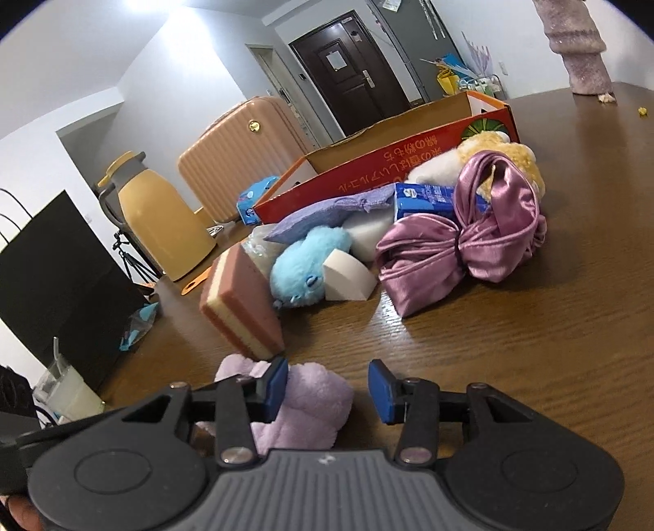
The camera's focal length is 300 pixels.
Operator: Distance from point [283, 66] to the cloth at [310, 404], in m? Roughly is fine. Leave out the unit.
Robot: 4.6
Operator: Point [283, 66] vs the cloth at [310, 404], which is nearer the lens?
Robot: cloth at [310, 404]
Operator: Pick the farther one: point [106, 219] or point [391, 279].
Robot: point [106, 219]
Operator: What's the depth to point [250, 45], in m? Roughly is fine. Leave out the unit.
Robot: 2.7
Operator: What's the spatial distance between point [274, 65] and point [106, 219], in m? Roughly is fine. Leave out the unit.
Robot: 2.9
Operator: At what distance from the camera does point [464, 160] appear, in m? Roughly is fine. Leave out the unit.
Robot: 0.2
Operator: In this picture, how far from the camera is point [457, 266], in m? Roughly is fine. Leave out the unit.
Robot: 0.2
